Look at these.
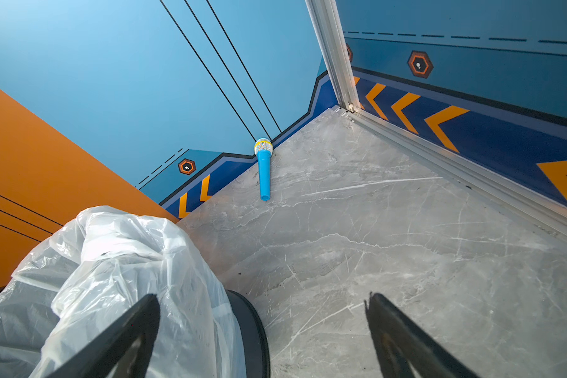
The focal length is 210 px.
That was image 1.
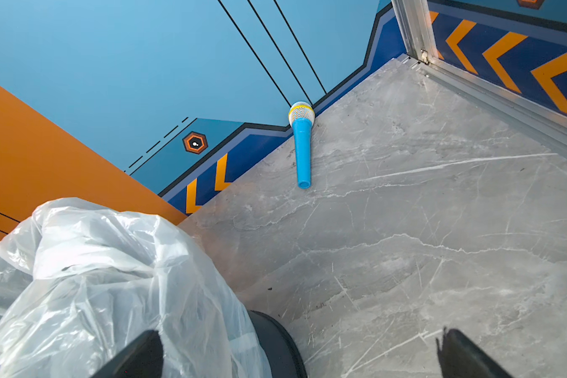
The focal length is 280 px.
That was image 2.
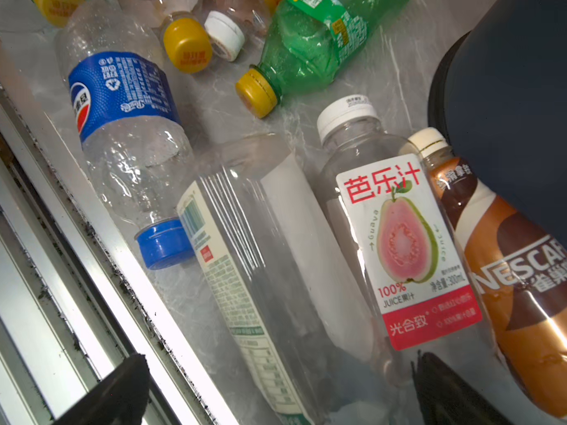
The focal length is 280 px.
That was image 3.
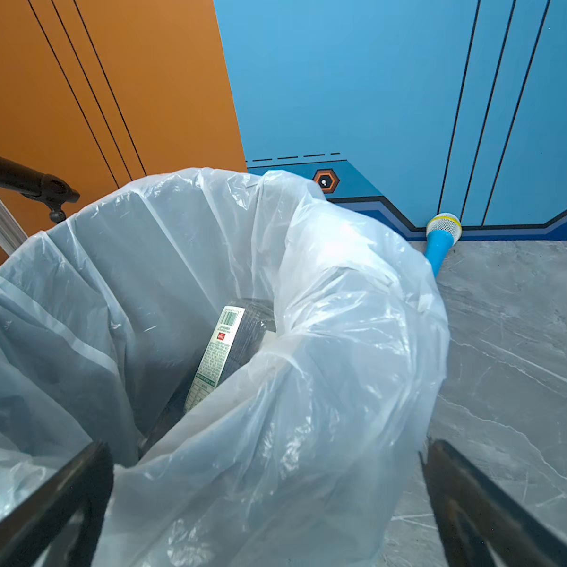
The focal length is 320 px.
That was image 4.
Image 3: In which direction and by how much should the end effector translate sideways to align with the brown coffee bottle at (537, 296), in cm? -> Right: 12.9cm.
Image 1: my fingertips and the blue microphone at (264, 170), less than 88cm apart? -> Yes.
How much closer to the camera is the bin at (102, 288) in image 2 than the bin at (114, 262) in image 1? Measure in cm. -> 2.1cm.
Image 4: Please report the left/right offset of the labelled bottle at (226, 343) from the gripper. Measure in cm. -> Left: 3.4cm.
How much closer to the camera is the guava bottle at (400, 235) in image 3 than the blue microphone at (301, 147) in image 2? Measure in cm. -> 35.2cm.
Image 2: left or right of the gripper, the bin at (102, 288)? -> Left.
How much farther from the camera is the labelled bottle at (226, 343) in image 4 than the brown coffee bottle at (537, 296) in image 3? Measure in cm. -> 15.3cm.
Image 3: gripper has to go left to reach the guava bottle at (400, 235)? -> No.
